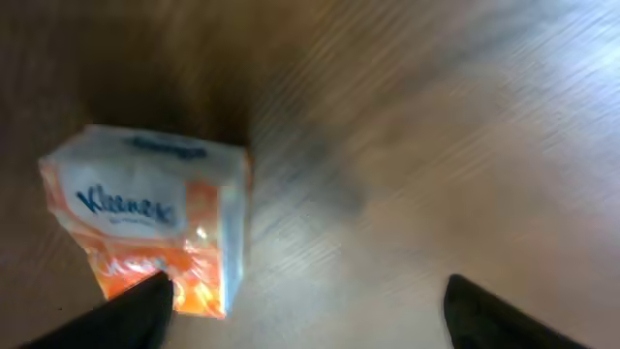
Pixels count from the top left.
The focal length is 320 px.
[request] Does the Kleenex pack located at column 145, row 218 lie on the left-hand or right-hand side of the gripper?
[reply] left
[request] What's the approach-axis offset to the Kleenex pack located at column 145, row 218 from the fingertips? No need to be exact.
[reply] 6 mm
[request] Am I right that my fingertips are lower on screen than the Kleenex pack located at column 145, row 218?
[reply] yes
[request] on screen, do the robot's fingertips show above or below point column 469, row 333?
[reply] above
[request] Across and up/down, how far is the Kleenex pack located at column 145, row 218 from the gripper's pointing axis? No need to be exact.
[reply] 48 mm left; 21 mm up
